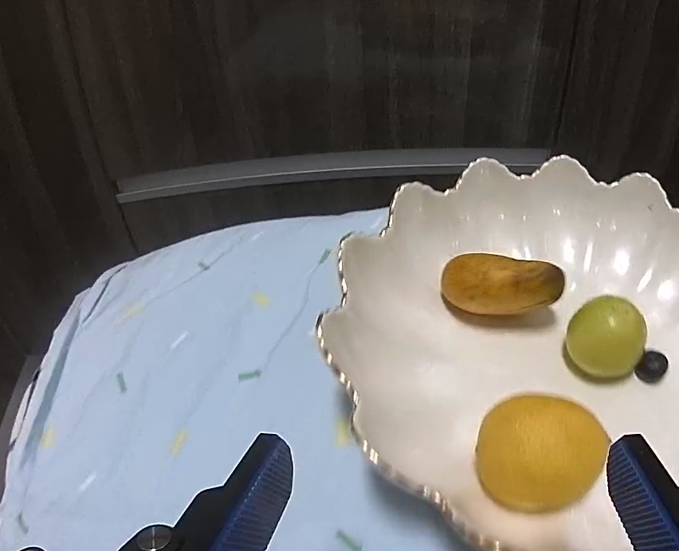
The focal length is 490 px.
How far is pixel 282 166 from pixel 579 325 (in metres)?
0.439

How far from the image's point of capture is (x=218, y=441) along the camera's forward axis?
0.846 ft

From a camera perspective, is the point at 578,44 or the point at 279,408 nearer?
the point at 279,408

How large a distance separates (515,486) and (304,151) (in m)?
0.484

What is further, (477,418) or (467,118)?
(467,118)

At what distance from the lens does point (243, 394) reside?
28.1 centimetres

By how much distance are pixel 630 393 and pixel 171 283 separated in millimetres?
324

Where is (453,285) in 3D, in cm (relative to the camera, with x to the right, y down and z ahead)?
(6.6, 0.6, 27.9)

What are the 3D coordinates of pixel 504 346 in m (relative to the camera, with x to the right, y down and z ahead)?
(0.100, 0.043, 0.285)

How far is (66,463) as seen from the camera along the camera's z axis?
24.9 cm

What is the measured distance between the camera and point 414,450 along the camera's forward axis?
21.2 cm

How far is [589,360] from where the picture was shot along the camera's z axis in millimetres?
241

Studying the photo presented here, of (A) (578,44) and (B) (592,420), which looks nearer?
(B) (592,420)

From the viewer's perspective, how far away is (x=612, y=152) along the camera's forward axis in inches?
21.78

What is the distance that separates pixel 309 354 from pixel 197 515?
215 mm

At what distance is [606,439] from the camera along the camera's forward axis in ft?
0.613

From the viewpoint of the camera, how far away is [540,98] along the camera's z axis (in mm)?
518
